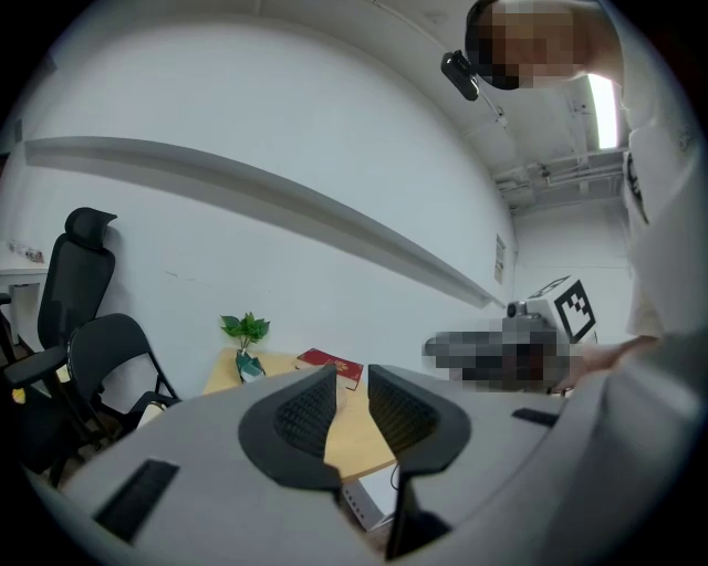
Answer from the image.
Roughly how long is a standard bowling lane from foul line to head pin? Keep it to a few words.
About 18 metres (60 feet)
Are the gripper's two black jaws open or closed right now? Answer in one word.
Open
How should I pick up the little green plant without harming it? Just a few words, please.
Hold its base, not the leaves
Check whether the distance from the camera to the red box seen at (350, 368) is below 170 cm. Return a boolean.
true
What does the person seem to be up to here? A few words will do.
Operating handheld grippers near a table
